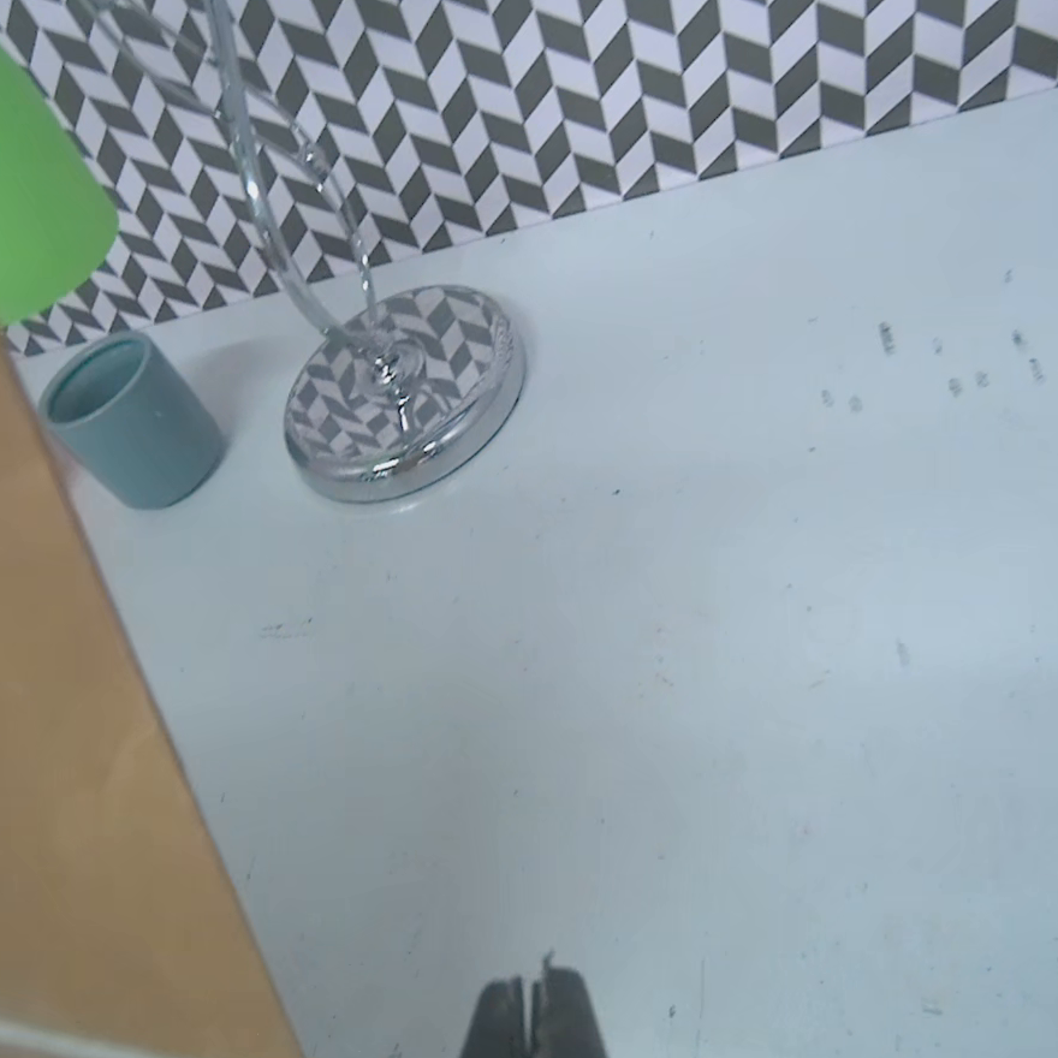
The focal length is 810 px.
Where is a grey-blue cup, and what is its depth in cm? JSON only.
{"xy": [122, 410], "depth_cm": 43.8}
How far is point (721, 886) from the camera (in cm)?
26.4
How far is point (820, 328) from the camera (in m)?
0.39
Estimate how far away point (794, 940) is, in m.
0.25
